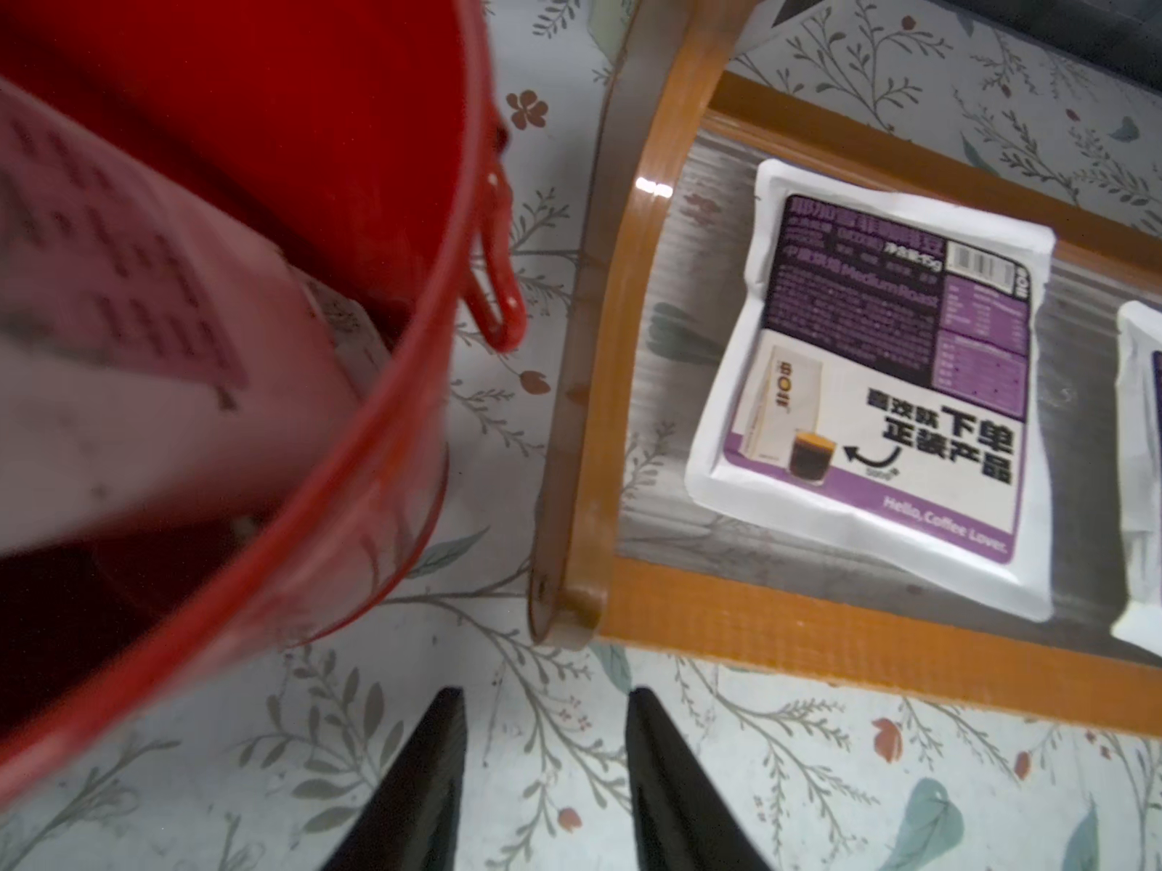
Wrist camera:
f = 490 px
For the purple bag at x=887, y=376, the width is 9.1 cm.
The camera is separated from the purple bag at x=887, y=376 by 14.2 cm.
